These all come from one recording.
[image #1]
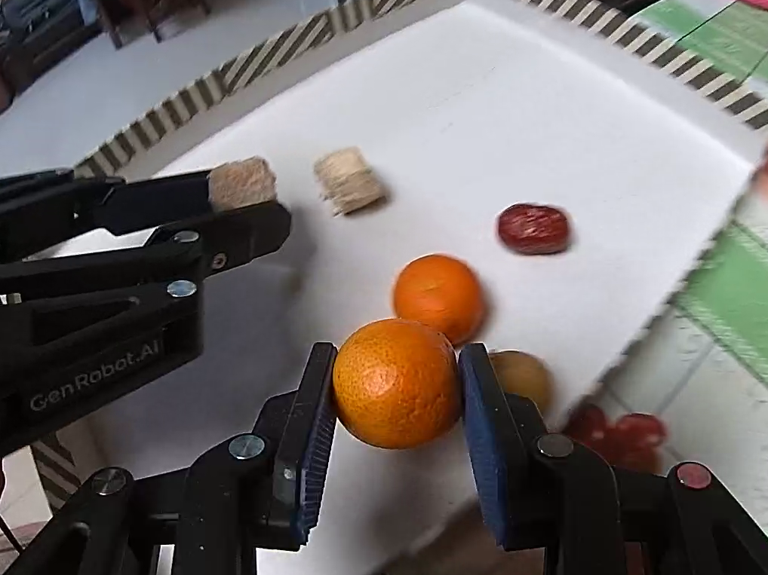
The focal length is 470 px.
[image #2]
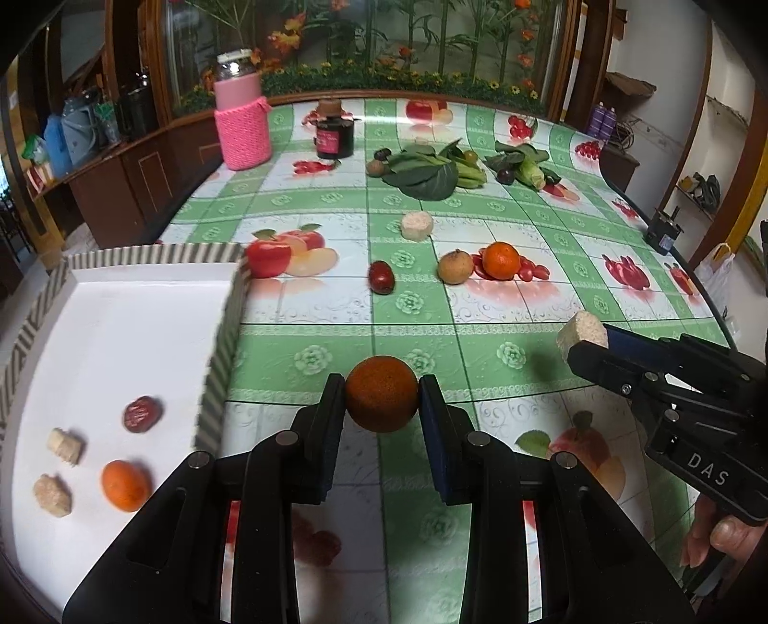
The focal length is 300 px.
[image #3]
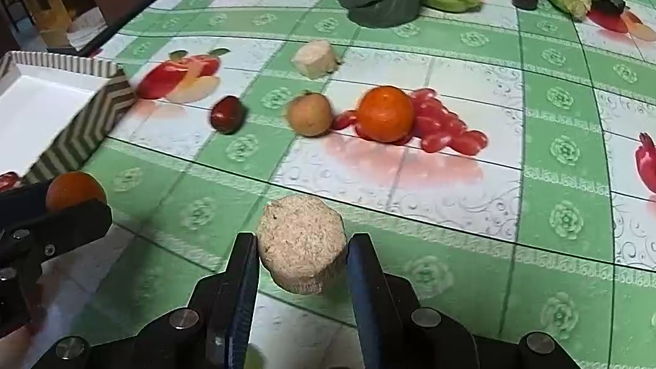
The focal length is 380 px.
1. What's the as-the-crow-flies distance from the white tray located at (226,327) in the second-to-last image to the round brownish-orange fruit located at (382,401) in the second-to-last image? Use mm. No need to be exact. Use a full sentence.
The straight-line distance between the white tray located at (226,327) in the second-to-last image and the round brownish-orange fruit located at (382,401) in the second-to-last image is 115 mm.
